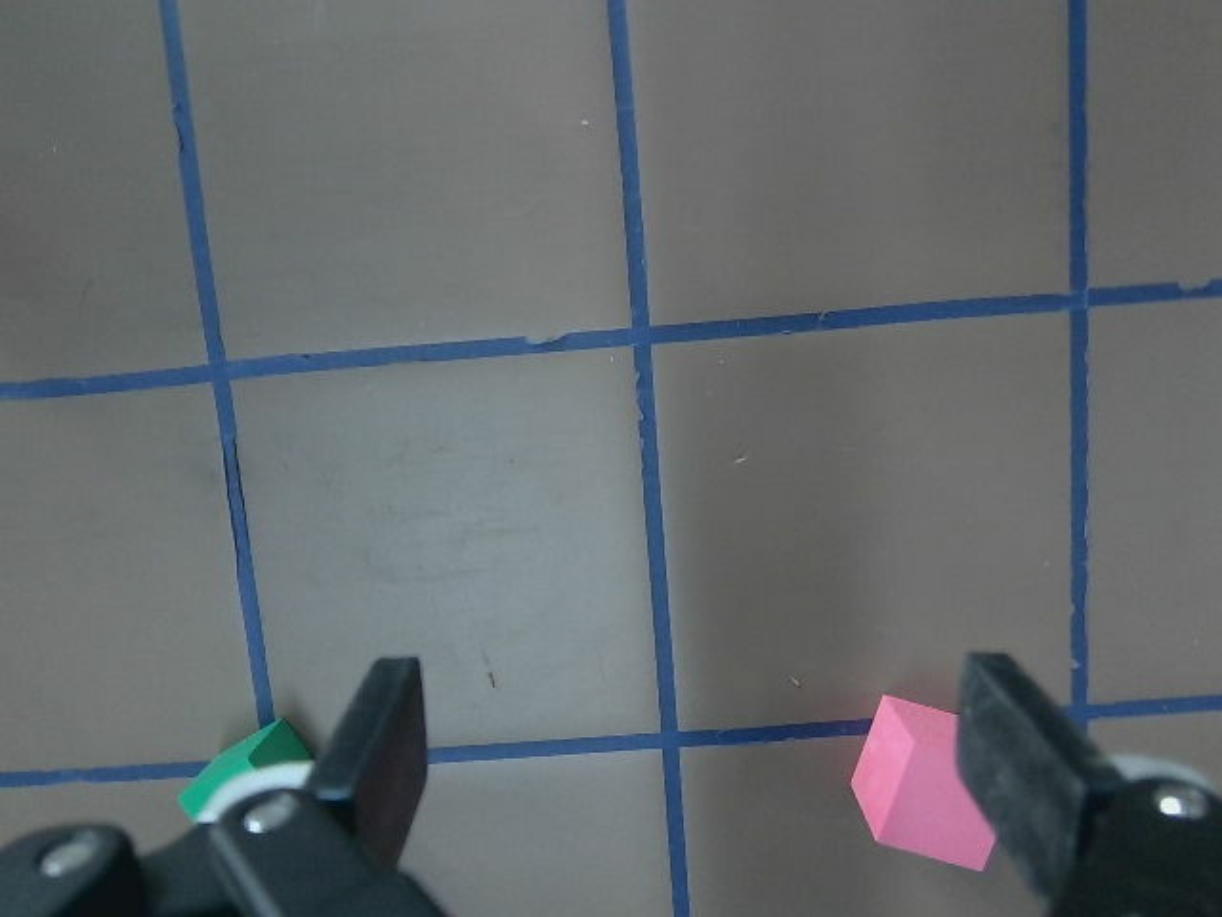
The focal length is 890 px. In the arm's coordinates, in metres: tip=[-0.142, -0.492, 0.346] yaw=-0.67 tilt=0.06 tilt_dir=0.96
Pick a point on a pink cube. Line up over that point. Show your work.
Pink cube: at (919, 807)
Going straight down, the gripper lands at: (663, 437)
Gap right in the image: about 0.130 m
Gap up in the image: about -0.184 m
Image right, in the arm's axes = (cos(yaw), sin(yaw)) = (cos(-0.67), sin(-0.67)) = (0.784, -0.621)
Image up, in the arm's axes = (-sin(yaw), cos(yaw)) = (0.621, 0.784)
Move = gap right * image right + gap up * image up = 0.130 * (0.784, -0.621) + (-0.184) * (0.621, 0.784) = (-0.012, -0.225) m
Target = tip + move = (-0.142, -0.492) + (-0.012, -0.225) = (-0.154, -0.717) m
Distance to move = sqrt((-0.012)^2 + (-0.225)^2) = 0.225 m
Lined up to begin with (within 0.02 m)? 0.225 >= 0.02, so no
